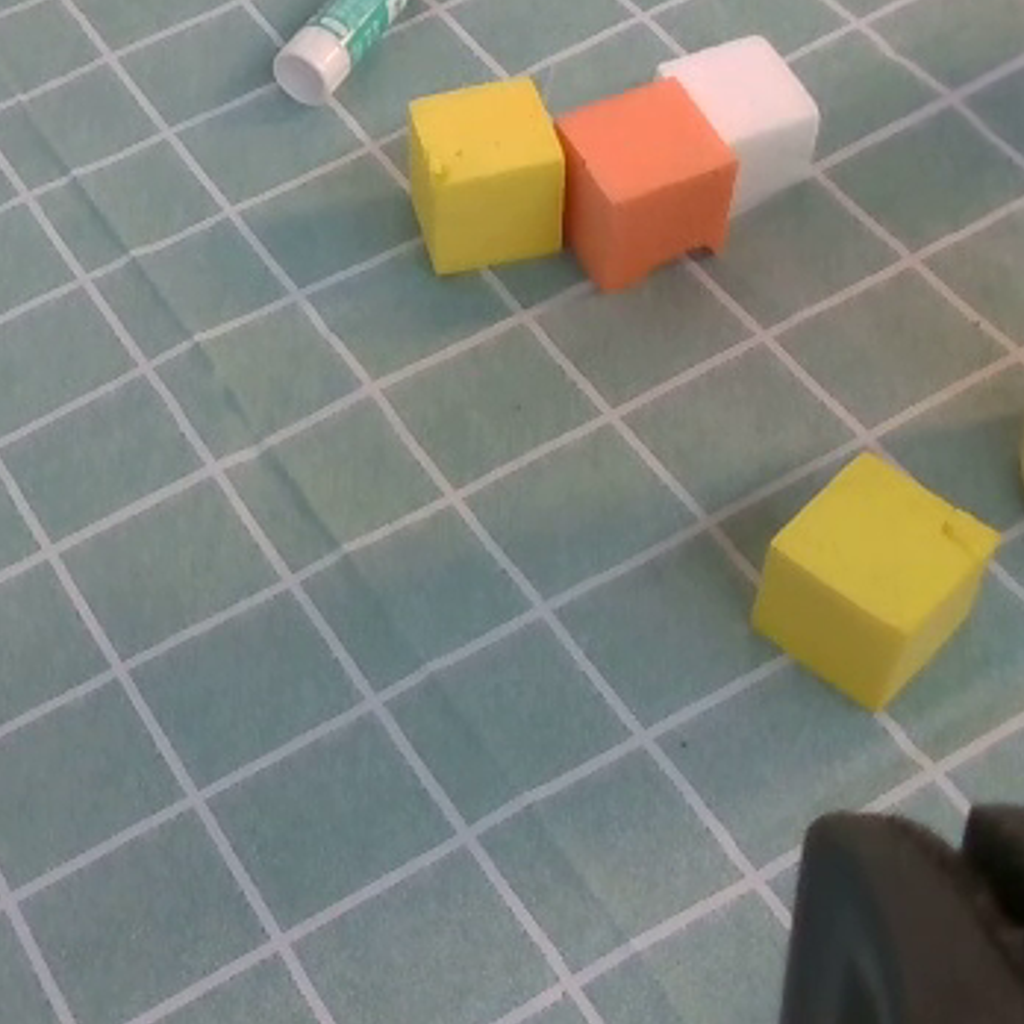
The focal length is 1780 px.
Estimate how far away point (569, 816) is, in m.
0.396
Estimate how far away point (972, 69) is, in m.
0.517
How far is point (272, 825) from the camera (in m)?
0.401
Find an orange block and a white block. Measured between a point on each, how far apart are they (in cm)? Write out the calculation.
Orange block: at (648, 169), depth ≈ 45.7 cm
White block: at (740, 80), depth ≈ 48.1 cm
Gap in the image plane ≈ 4.1 cm
Depth gap = 48.1 − 45.7 = 2.4 cm
Straight-line distance = √(gap in the image plane² + depth gap²) = √(4.1² + 2.4²) = 4.8 cm
